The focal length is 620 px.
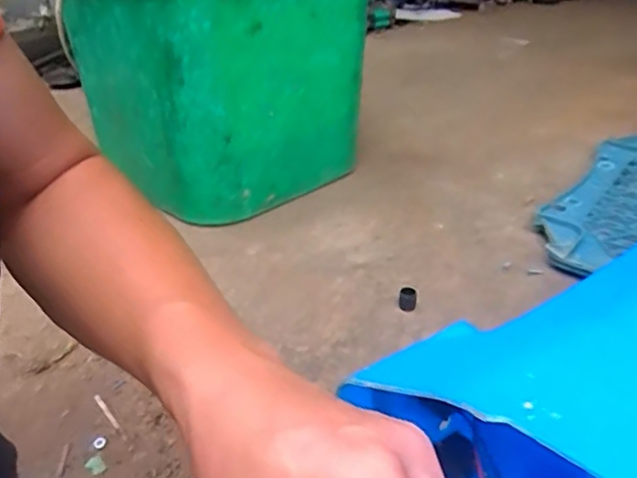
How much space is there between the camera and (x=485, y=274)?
580 mm

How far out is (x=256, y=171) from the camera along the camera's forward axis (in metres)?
0.676

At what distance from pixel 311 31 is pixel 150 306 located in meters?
0.479

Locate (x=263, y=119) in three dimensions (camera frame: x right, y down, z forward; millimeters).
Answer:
(-58, -125, 645)

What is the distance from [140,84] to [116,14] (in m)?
0.071

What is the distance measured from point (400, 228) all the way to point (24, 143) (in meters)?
0.413

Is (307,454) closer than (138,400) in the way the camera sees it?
Yes

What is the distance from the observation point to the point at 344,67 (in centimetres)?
73.3

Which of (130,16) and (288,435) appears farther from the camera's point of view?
(130,16)

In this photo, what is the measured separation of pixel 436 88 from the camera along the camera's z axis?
117.1 centimetres

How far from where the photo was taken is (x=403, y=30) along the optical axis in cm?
151.6

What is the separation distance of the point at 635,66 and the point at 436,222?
2.472 ft

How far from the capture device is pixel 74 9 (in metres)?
0.672

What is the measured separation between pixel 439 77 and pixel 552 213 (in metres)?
0.636

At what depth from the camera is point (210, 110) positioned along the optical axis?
61.7cm

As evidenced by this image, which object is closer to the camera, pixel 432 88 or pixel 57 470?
pixel 57 470

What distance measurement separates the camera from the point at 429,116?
1.029 metres

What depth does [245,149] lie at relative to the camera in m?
0.654

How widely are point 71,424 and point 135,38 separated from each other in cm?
38.6

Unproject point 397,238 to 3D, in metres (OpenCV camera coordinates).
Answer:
(0.083, 0.000, 0.648)

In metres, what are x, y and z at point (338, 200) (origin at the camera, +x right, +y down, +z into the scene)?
(0.024, -0.048, 0.763)

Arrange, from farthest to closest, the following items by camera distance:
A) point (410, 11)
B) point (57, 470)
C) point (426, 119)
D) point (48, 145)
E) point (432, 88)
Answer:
point (410, 11) → point (432, 88) → point (426, 119) → point (57, 470) → point (48, 145)

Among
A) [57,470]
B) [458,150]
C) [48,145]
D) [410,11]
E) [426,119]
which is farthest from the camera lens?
[410,11]
